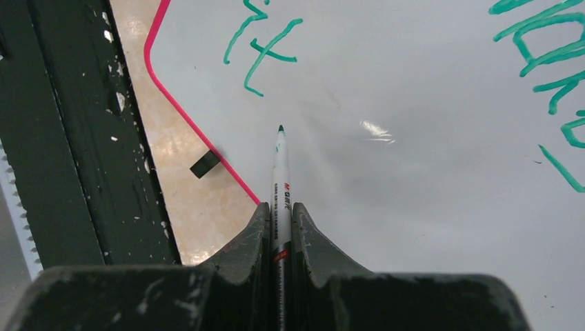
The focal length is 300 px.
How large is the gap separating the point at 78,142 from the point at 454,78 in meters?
0.309

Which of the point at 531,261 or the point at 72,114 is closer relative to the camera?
the point at 531,261

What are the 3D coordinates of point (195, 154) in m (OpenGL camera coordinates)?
(-0.094, 0.013, -0.289)

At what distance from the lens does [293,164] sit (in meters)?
0.227

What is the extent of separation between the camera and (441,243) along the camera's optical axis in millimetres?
197

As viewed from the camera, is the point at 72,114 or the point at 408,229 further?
the point at 72,114

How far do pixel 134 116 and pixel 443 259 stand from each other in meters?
0.288

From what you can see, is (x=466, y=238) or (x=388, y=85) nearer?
(x=388, y=85)

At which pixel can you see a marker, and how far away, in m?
(281, 176), 0.148 m

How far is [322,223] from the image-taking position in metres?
0.245

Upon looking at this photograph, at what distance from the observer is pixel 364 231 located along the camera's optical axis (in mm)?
226

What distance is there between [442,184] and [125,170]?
0.270 m

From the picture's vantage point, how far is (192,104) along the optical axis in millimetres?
249

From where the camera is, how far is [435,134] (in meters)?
0.163

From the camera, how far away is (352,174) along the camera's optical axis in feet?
0.671

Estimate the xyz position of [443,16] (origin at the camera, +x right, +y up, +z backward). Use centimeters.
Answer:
(6.9, 6.9, -13.4)

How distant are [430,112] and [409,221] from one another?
7.8cm

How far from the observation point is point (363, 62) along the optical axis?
0.535ft
